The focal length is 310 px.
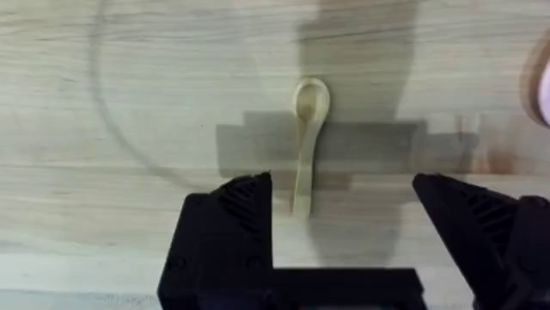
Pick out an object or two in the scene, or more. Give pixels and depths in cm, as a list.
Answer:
- spoon [308, 139]: 22.2 cm

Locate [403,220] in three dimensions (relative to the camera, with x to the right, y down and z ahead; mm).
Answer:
(105, 50, 251)

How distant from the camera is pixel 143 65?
208 mm

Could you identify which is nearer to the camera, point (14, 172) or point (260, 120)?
point (260, 120)

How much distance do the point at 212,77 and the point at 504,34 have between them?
183mm

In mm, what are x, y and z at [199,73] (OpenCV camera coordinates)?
(-48, -56, 208)

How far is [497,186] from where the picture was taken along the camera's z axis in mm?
234

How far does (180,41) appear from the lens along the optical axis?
0.20 metres

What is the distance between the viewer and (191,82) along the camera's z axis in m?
0.21

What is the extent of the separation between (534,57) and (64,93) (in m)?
0.31

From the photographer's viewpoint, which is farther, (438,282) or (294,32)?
(438,282)

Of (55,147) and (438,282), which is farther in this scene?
(438,282)

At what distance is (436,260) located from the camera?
0.27 meters

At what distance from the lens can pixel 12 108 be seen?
0.740 ft

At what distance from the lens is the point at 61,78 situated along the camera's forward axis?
21.4 cm

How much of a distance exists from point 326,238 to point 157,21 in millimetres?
204

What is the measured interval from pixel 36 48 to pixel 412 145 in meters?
0.26

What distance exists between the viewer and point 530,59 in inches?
7.68
